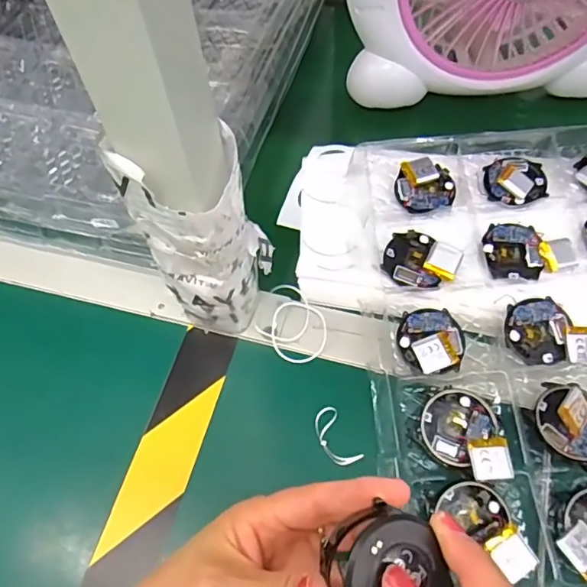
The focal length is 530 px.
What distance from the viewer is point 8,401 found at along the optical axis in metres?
1.166

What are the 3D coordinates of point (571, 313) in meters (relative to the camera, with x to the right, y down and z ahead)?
(0.179, 0.013, 0.340)

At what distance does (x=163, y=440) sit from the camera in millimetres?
341

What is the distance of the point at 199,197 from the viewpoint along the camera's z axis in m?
0.260

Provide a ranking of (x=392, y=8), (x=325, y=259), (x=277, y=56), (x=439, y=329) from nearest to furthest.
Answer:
(x=439, y=329), (x=325, y=259), (x=392, y=8), (x=277, y=56)

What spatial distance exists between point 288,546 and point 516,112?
1.451ft

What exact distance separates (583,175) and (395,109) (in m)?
0.186

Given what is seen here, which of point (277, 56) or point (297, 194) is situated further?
point (277, 56)

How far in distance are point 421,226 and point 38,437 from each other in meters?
1.114

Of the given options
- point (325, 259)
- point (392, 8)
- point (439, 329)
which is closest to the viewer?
point (439, 329)

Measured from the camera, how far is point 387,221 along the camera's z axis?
37.6cm

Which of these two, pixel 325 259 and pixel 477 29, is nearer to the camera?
pixel 325 259

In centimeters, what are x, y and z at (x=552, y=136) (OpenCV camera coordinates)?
(19.4, -11.8, 39.6)

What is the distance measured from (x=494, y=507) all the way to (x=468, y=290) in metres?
0.135

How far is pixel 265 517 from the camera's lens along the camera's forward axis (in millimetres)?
229

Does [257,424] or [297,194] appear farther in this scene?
[257,424]

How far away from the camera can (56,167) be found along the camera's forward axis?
38.3 centimetres

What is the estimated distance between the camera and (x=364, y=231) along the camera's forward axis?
0.381m

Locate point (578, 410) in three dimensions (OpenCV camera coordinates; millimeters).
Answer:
(167, 69, 309)

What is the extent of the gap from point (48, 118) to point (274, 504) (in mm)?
341

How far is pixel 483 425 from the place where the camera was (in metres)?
0.317

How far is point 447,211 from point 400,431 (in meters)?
0.163

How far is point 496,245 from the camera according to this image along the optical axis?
14.37 inches
